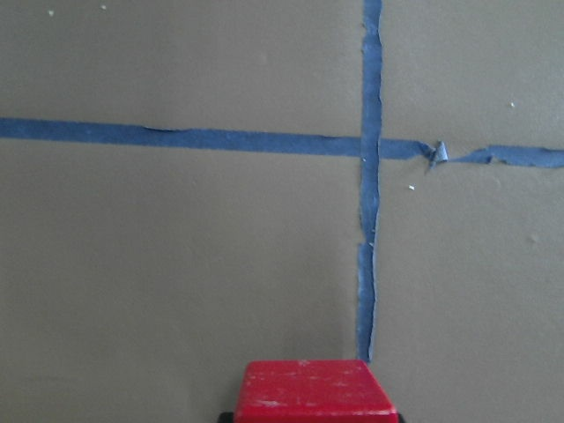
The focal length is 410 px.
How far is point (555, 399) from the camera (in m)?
0.192
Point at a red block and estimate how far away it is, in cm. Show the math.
Pixel: (328, 391)
Edges: (241, 391), (383, 391)
Span in pixels = 383 − 241 = 142 px
True span ≈ 4.7 cm
Depth = focal length × true span ÷ span in pixels = 410 × 4.7 ÷ 142 = 13.6 cm
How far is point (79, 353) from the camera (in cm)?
18.4
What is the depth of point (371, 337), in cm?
19.1
